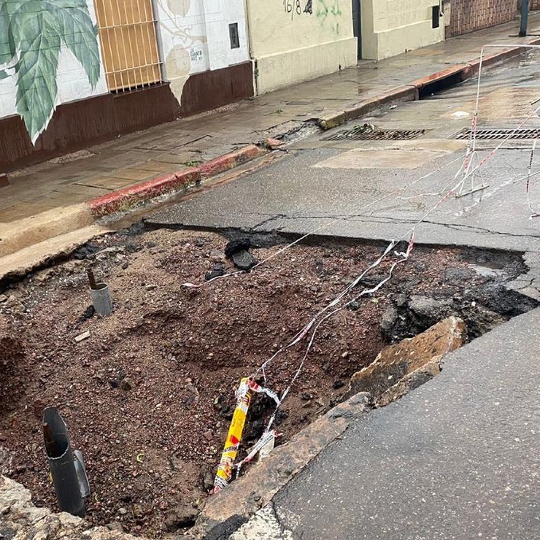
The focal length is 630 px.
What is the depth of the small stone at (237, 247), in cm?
535.2
